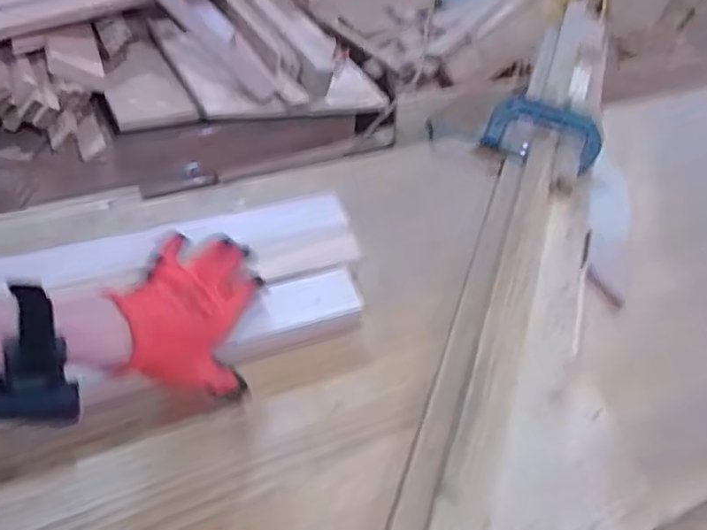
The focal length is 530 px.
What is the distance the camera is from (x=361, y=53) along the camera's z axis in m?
1.501

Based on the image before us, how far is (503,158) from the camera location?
0.836m

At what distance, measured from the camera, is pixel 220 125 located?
3.718ft

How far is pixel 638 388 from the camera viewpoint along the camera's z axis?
58.1 cm

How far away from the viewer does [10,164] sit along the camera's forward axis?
0.995 metres

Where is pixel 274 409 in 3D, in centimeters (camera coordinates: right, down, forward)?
(-7.9, 14.5, 53.3)

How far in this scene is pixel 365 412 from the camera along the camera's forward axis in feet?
1.757

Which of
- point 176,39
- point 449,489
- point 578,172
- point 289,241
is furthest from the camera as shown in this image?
point 176,39

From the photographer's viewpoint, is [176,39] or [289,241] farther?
[176,39]

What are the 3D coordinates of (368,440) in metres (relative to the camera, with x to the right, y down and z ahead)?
(0.015, 0.172, 0.518)

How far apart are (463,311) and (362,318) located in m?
0.114

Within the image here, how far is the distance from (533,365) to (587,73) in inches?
27.93

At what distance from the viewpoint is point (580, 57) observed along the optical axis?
1064 mm

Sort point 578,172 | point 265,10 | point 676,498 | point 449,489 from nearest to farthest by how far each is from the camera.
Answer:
1. point 449,489
2. point 676,498
3. point 578,172
4. point 265,10

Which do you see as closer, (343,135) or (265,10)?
(343,135)

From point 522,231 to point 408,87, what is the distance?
0.723 m

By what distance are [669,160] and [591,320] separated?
0.466 m

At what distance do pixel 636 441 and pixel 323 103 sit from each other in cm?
87.7

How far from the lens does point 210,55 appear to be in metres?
1.139

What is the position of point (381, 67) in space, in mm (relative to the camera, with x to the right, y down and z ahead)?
(78, -538, 1485)

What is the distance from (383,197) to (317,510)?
16.88 inches

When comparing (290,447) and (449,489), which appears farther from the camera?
(290,447)

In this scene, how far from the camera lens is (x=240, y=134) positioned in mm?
1161
